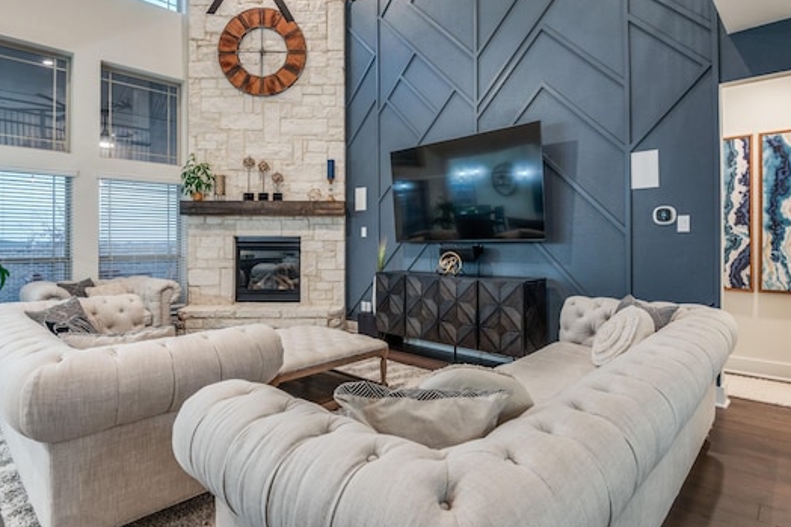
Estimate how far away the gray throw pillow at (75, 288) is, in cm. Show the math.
Opposite edges: (57, 286), (93, 281)
Actual span ≈ 33.5 cm
Span in pixels = √((93 − 57)² + (286 − 281)²) = 36 px
Focal length ≈ 460 px
Depth = focal length × actual span / span in pixels = 460 × 33.5 / 36 = 428.1 cm
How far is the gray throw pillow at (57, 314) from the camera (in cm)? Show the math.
Opposite edges: (26, 311), (97, 331)
Actual span ≈ 34.9 cm
Span in pixels = √((97 − 26)² + (331 − 311)²) = 74 px
Depth = focal length × actual span / span in pixels = 460 × 34.9 / 74 = 216.9 cm
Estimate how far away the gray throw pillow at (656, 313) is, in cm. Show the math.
Opposite edges: (616, 309), (673, 319)
Actual span ≈ 31.9 cm
Span in pixels = √((673 − 616)² + (319 − 309)²) = 58 px
Depth = focal length × actual span / span in pixels = 460 × 31.9 / 58 = 253.0 cm
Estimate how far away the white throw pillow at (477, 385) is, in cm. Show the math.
Opposite edges: (437, 369), (529, 409)
Actual span ≈ 26.4 cm
Span in pixels = √((529 − 437)² + (409 − 369)²) = 100 px
Depth = focal length × actual span / span in pixels = 460 × 26.4 / 100 = 121.4 cm
